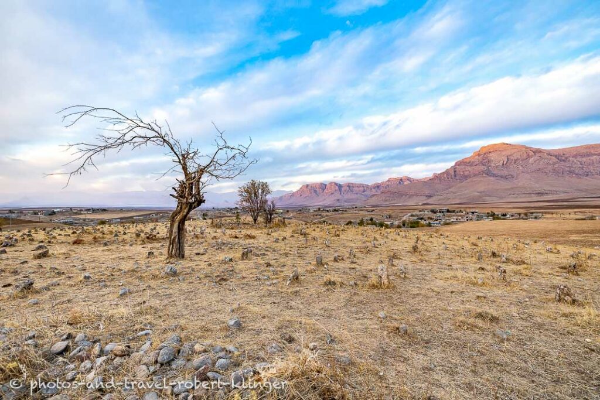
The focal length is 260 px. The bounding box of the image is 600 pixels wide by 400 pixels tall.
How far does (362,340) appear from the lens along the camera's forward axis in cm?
373

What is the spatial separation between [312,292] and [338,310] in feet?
3.48

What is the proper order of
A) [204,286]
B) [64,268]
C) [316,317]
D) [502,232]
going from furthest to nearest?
[502,232], [64,268], [204,286], [316,317]

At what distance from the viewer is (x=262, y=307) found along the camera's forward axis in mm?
4930

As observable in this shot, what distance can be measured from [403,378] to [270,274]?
15.9 ft

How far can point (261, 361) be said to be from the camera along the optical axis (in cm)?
309

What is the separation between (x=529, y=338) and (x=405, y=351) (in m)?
2.09

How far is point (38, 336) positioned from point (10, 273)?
5511mm

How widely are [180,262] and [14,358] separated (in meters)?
5.74

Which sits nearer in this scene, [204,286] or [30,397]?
[30,397]

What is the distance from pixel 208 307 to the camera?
16.0ft

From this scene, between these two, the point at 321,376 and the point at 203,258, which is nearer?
the point at 321,376

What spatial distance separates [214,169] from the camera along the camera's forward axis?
29.9 feet

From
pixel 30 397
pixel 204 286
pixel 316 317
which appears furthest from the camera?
pixel 204 286

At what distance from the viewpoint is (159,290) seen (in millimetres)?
5855

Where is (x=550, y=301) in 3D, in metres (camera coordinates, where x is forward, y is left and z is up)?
(5.43, -5.25, -2.12)

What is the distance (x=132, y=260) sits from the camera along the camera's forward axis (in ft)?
28.9

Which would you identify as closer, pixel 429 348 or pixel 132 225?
pixel 429 348

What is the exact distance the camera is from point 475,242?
587 inches

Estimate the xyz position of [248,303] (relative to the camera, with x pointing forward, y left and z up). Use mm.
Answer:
(5164, 1022, -2056)

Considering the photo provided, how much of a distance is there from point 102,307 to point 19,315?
115 centimetres

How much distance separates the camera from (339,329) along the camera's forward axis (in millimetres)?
4066

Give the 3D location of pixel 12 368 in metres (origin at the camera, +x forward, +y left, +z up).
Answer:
(2.68, 2.97, -1.75)
